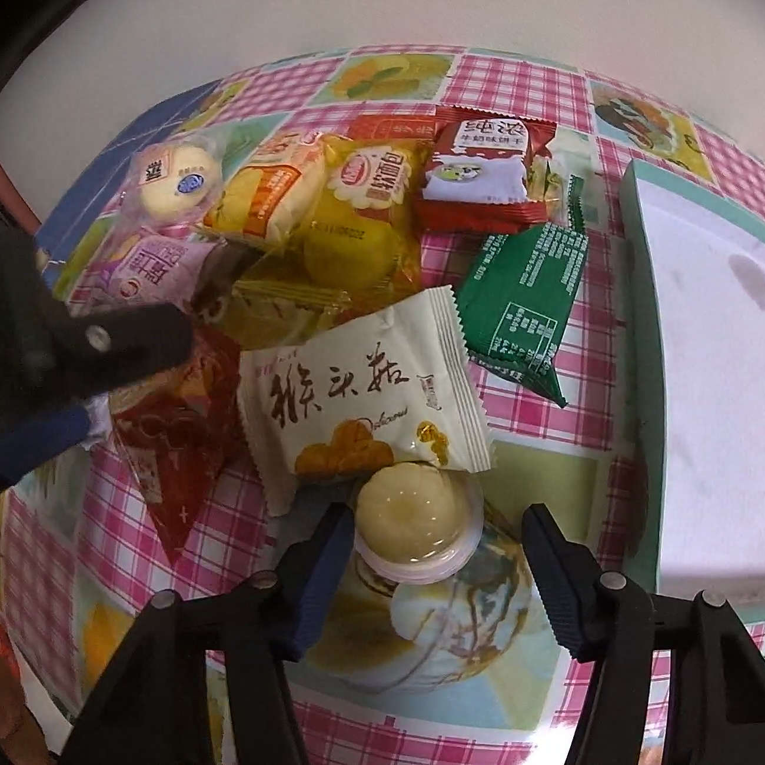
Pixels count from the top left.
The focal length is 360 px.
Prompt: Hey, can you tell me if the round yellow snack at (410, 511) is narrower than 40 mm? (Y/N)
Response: Y

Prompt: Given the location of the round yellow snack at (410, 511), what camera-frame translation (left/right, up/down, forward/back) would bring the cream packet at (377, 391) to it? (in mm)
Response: 12 mm right, 32 mm down, 23 mm back

